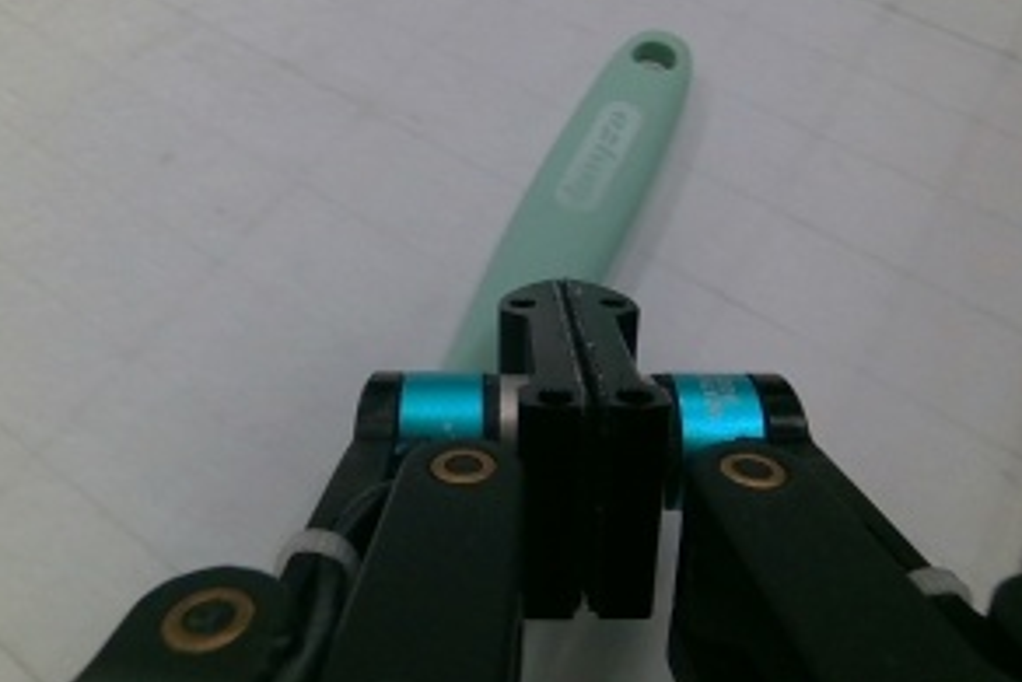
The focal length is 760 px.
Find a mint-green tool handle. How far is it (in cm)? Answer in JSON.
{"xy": [582, 197], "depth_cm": 11.9}
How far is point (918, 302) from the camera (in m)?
0.121
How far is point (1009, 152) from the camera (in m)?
0.135
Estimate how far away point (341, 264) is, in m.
0.125
